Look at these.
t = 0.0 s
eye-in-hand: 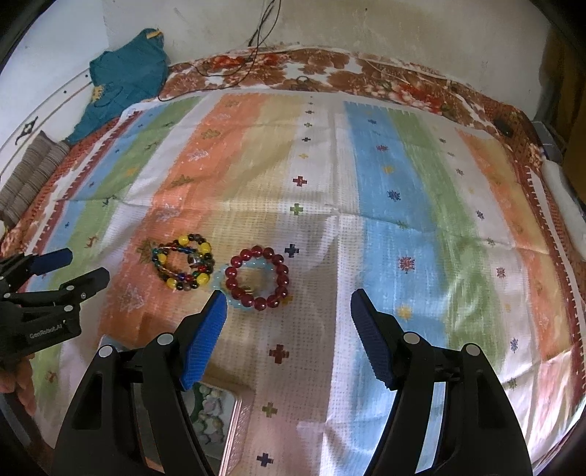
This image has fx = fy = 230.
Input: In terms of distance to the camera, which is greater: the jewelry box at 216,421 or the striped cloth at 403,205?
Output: striped cloth
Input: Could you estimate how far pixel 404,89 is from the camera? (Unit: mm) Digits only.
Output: 527
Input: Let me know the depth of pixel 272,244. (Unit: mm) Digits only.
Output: 261
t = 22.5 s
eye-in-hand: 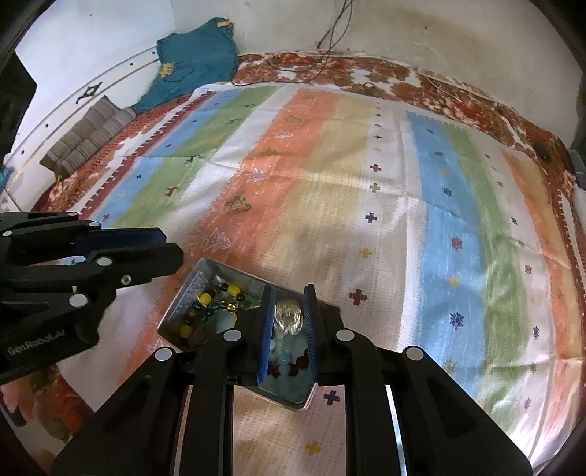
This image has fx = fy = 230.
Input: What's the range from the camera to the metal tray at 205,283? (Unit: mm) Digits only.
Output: 217
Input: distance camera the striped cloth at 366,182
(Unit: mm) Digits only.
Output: 330
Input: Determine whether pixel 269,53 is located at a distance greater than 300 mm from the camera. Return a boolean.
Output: true
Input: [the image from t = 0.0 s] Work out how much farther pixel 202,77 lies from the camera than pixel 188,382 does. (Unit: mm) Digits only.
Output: 526
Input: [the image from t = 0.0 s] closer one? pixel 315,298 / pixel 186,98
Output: pixel 315,298
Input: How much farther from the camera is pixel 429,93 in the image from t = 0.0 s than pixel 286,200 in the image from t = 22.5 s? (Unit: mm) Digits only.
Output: 190
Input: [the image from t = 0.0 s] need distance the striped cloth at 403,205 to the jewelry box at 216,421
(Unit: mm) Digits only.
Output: 351
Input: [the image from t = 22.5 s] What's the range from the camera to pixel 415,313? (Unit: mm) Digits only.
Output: 218
